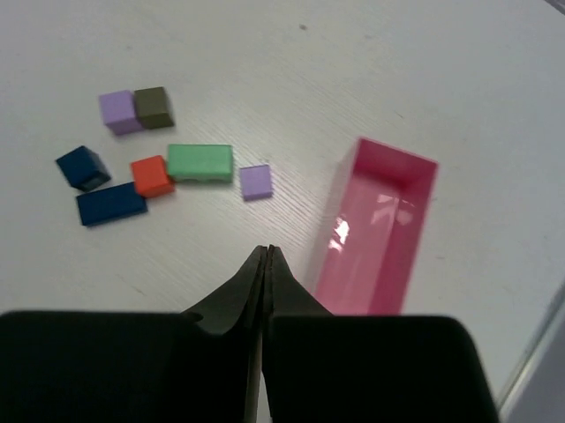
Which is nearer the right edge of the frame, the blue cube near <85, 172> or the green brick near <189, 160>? The green brick.
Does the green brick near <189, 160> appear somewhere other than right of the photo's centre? Yes.
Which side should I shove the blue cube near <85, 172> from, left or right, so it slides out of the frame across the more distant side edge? Left.
